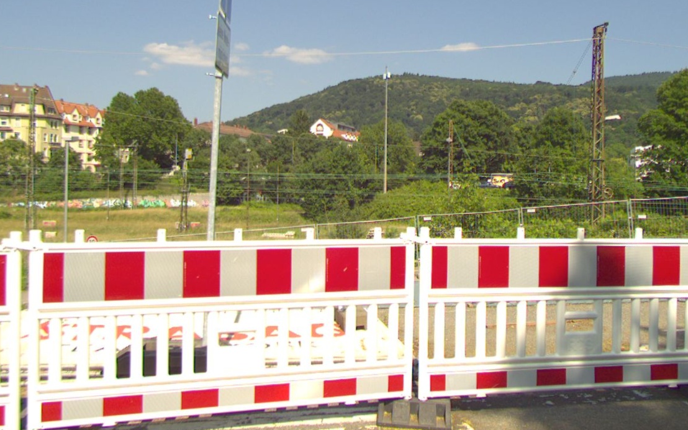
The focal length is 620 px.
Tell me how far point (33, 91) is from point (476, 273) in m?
61.8

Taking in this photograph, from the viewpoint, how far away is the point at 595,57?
113 feet

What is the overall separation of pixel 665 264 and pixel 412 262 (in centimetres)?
882

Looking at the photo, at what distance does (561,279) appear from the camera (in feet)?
62.4

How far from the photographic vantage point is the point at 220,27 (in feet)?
11.4

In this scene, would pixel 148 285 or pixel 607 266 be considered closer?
pixel 607 266

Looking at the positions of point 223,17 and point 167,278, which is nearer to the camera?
point 223,17

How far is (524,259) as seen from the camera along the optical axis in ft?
78.0

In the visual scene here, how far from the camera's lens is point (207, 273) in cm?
2534

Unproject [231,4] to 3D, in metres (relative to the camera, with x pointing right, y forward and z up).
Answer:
(-0.63, 3.36, 1.13)

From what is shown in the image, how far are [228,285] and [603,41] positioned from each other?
25115 millimetres

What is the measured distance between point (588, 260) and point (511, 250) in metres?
3.60

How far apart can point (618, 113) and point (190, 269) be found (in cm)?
2384

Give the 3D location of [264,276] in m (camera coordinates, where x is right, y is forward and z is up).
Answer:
(-3.18, 24.66, -2.32)

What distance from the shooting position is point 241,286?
21.8m

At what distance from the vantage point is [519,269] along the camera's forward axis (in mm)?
20564

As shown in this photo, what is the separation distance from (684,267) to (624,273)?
1.69 meters

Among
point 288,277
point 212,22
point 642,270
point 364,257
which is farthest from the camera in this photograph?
point 364,257

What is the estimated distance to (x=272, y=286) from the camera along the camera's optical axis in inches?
841

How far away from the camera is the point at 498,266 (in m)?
21.8

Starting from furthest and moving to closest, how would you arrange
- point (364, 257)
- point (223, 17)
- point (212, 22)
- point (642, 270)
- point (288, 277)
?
point (364, 257)
point (288, 277)
point (642, 270)
point (212, 22)
point (223, 17)

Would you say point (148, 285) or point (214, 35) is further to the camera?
point (148, 285)

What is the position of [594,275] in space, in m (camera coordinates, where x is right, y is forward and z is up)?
(7.57, 18.98, -1.74)
